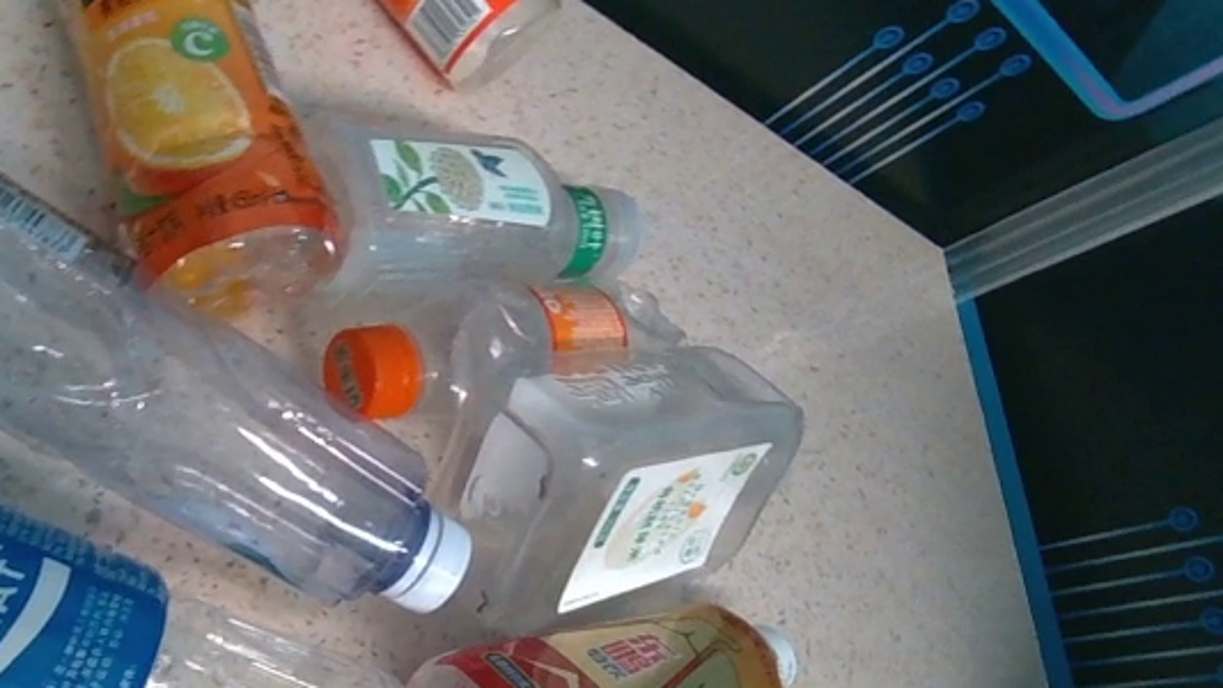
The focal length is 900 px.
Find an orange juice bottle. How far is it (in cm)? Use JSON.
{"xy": [221, 191], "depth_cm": 24.4}
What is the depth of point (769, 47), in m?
0.569
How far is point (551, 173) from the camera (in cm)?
34.3
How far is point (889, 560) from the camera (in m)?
0.532
